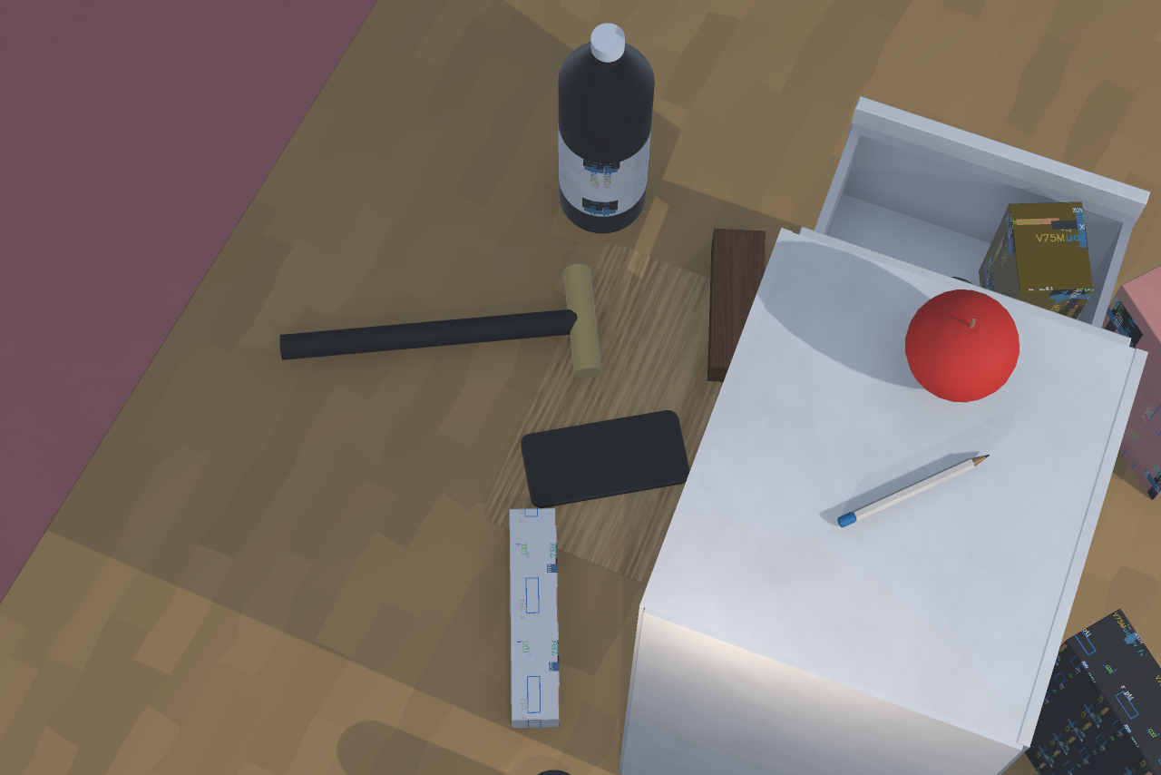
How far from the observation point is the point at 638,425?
2037 millimetres

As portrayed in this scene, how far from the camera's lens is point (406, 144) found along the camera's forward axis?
2.153 meters

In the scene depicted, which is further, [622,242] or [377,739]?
[622,242]

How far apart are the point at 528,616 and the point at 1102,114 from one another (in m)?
0.797

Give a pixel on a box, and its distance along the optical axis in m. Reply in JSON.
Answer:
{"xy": [1041, 257], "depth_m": 1.632}

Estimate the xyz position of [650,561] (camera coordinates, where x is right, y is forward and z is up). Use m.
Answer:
(0.067, 1.998, -0.165)

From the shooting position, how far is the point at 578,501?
2.015 metres

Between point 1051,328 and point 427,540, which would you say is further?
point 427,540

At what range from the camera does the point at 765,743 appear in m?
1.586

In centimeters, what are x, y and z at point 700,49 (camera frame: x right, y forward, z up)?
(12.5, 219.4, 35.1)

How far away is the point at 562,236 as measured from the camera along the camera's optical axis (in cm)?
211.7

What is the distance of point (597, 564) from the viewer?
1.997 metres

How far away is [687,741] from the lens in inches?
66.16

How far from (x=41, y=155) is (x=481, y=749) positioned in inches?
57.01

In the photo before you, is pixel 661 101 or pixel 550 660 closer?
pixel 550 660

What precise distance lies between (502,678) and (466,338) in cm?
33.5

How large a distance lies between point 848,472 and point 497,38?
0.937 m

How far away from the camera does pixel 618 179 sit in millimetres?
2008
